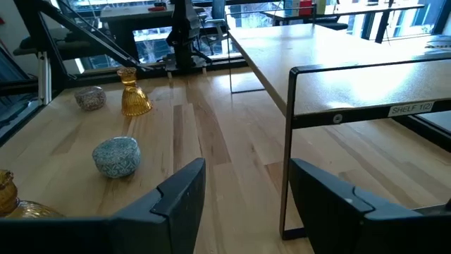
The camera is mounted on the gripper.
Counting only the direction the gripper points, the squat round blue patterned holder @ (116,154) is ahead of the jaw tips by 18.9cm.
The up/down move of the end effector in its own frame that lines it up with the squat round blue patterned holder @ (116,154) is 9.3cm down.
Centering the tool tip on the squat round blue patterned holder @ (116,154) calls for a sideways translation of 17.1cm to the left.
